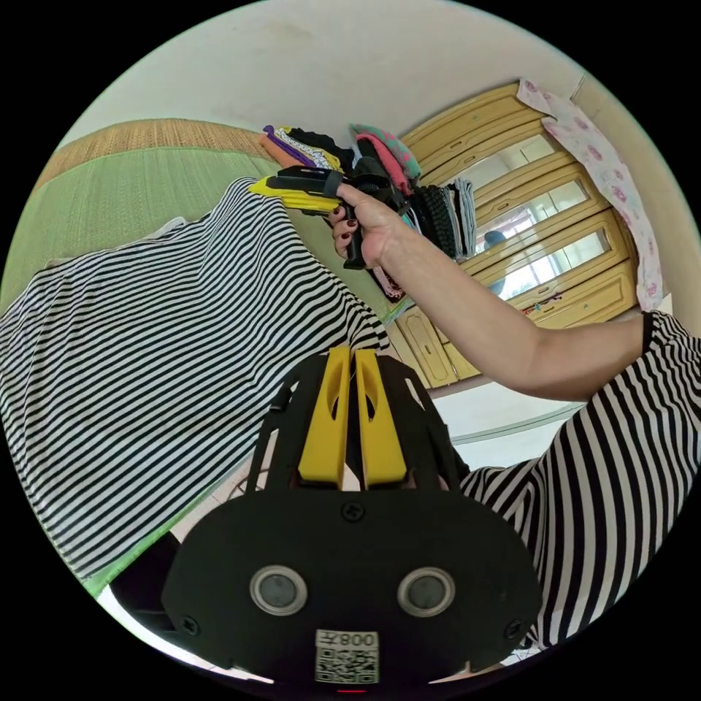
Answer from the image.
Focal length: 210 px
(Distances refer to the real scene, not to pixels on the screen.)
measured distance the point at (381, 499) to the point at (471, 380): 90.8 inches
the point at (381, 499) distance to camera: 2.0 inches
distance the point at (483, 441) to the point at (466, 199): 98.1 inches
